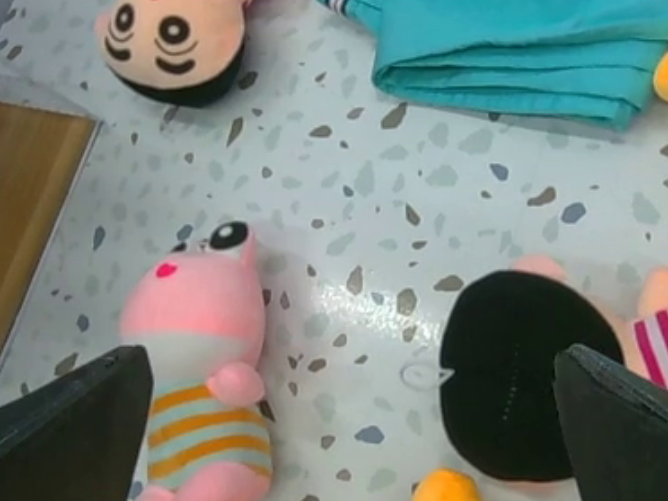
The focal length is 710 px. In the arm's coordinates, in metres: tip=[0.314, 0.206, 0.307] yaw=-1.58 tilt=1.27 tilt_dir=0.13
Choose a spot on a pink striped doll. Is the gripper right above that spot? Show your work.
Pink striped doll: at (198, 372)
Where the gripper would land: (538, 461)
Offset right in the image ≈ -0.202 m
Offset up in the image ≈ 0.062 m
Image right, in the arm's axes = (cos(yaw), sin(yaw)) = (cos(-1.58), sin(-1.58)) = (-0.009, -1.000)
Image up, in the arm's axes = (-sin(yaw), cos(yaw)) = (1.000, -0.009)
Move = offset right · image right + offset up · image up = -0.202 · (-0.009, -1.000) + 0.062 · (1.000, -0.009) = (0.064, 0.201) m
Goal = tip + move = (0.314, 0.206) + (0.064, 0.201) = (0.378, 0.407) m
Length of the move = √(0.064² + 0.201²) = 0.211 m
Lined up (within 0.02 m)? 0.211 ≥ 0.02, so no
